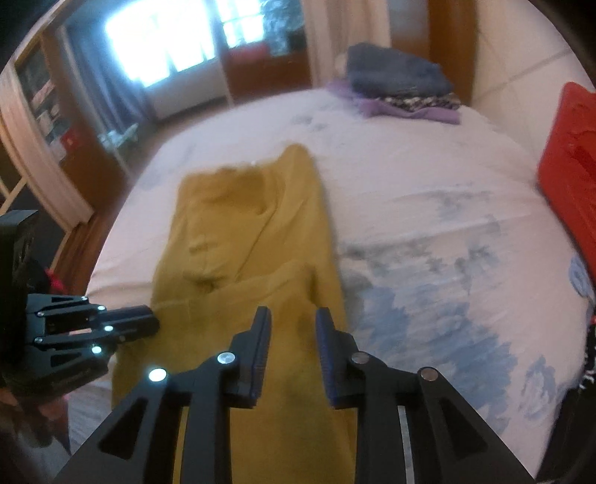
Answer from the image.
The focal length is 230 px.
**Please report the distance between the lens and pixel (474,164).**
10.3 inches

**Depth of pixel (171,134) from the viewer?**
97.9 inches

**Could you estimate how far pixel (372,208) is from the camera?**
9.2 inches

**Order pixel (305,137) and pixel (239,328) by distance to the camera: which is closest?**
Pixel (239,328)

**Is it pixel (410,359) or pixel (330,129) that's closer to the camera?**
Pixel (410,359)

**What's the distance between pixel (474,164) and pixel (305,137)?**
11.3 inches

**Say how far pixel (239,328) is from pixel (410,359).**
5.1 inches

